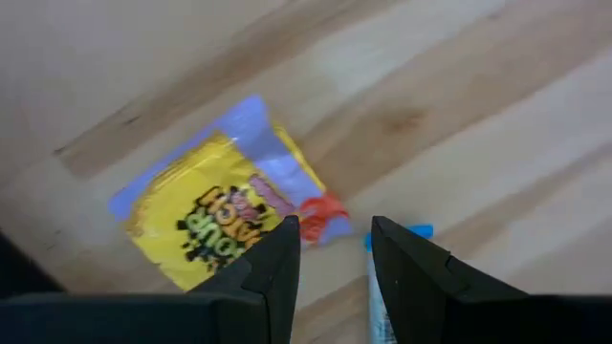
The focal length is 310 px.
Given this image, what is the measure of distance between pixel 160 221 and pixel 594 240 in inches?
8.95

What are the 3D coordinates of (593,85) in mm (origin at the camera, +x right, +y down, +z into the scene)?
(132, -41, 142)

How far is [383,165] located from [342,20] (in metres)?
0.07

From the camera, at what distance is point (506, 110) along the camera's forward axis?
142 mm

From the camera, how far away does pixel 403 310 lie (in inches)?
3.11

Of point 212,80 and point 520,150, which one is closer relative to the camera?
point 212,80

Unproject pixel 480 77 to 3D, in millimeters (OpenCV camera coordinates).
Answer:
(76, -43, 136)

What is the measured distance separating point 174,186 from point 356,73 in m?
0.09

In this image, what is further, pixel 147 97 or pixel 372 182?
pixel 372 182

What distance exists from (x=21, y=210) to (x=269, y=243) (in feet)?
0.43

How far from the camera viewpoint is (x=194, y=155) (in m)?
0.13

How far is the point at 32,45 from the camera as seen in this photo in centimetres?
11.6

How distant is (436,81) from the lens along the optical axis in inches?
5.31

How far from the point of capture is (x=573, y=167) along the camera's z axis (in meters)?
0.15

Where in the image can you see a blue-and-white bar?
(379, 313)

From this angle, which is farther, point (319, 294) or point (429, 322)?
point (319, 294)

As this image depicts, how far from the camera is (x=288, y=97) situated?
13.1 cm

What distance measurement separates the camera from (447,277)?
0.209 feet

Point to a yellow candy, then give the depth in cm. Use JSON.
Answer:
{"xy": [206, 215], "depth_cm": 13.3}
